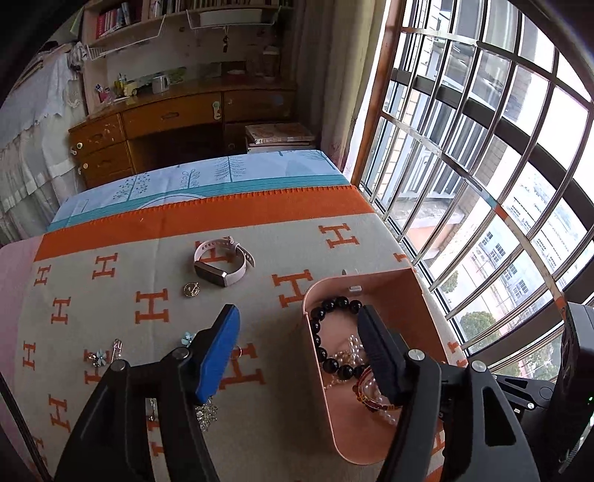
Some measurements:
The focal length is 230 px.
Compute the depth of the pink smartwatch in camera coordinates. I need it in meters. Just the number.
0.273
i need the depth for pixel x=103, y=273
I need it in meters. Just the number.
0.235
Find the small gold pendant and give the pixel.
x=191, y=289
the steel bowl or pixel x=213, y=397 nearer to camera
not in this picture
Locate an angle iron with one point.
angle iron not found
